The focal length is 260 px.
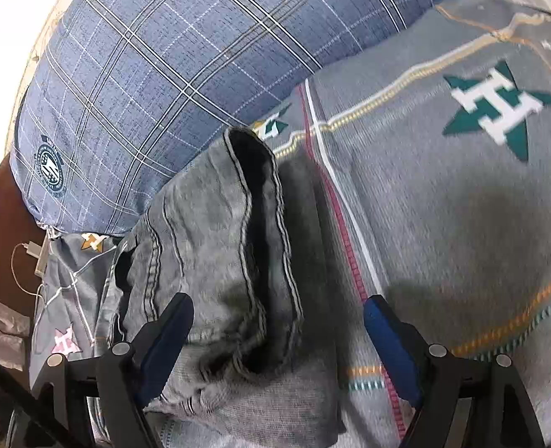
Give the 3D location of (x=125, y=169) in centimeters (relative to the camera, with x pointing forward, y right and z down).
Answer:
(43.6, -29.4, -10.7)

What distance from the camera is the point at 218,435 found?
0.517 ft

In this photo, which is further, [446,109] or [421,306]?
[446,109]

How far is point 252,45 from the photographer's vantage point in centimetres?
29.9

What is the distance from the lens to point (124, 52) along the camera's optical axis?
29.9 cm

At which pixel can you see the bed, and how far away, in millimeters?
(469, 206), 116 millimeters

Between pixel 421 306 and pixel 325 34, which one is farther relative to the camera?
pixel 325 34

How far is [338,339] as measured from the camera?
0.464 ft

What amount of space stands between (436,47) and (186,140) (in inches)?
15.48

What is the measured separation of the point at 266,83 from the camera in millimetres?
346

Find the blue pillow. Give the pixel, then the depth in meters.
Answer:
[198, 48], 0.302 meters

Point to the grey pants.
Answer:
(215, 256)

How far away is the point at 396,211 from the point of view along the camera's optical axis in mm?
148

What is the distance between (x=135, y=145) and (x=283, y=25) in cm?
32.2

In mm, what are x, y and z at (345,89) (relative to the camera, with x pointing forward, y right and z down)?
(238, 74, -142)

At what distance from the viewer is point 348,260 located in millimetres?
159

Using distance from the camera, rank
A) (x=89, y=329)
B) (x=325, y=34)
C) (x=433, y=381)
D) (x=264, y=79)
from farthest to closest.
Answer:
(x=89, y=329), (x=264, y=79), (x=325, y=34), (x=433, y=381)

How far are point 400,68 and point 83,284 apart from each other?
0.701 metres

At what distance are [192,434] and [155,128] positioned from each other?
0.437 metres

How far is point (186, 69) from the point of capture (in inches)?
12.74
